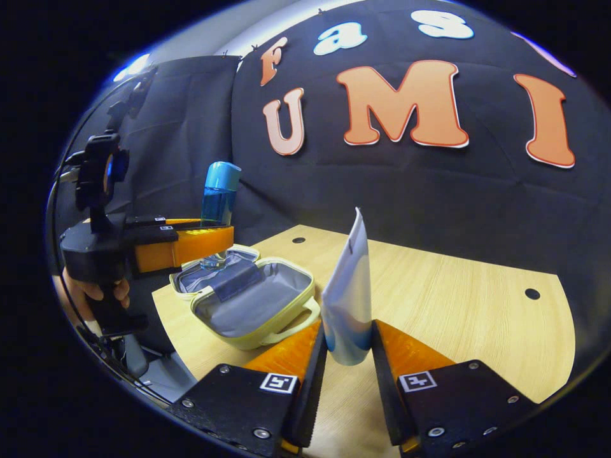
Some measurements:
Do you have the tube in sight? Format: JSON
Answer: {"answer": true}
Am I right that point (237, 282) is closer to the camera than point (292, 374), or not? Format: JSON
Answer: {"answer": false}
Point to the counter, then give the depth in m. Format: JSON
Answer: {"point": [457, 299], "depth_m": 0.352}
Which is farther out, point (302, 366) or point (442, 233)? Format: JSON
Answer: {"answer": "point (442, 233)"}
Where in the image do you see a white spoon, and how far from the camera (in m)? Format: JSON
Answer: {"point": null, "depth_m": null}
